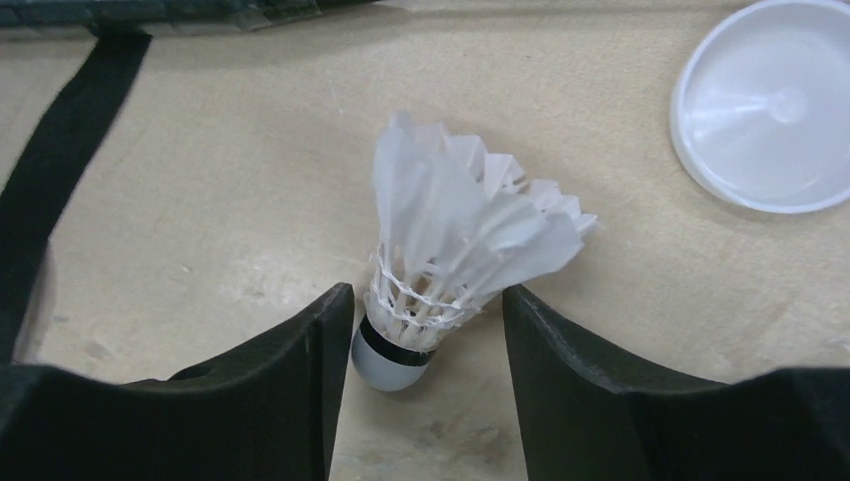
**Treated as a south-up map, would the white feather shuttlecock lie to the north of the round white lid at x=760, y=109?**
Yes.

**As a shutter curtain closes across the frame starting from the left, which is hidden last, the round white lid or the white feather shuttlecock?**
The round white lid.

**To bring the round white lid to the middle of the view, should the image content be dragged left or right?**
Left.

